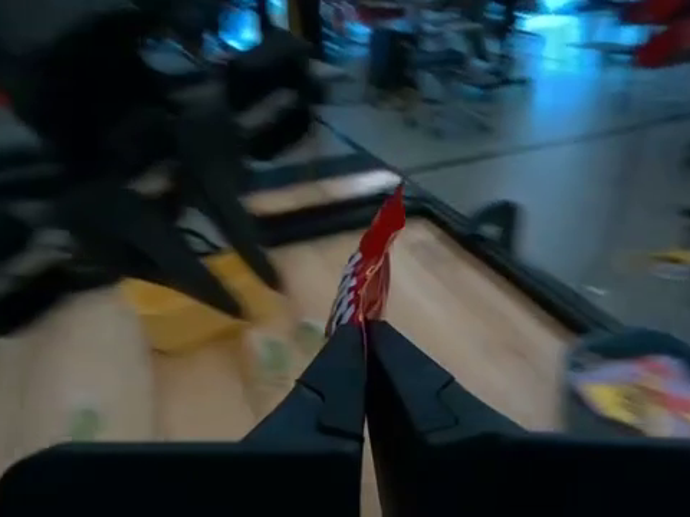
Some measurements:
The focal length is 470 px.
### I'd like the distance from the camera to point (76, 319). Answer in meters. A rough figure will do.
Maybe 0.51 m.

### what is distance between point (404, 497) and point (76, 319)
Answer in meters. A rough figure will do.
approx 0.55 m

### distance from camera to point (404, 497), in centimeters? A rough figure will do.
It's roughly 7 cm from the lens.

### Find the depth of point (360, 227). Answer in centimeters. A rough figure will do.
Close to 68 cm.

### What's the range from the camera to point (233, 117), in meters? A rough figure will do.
Close to 0.20 m.

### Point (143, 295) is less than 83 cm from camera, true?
yes

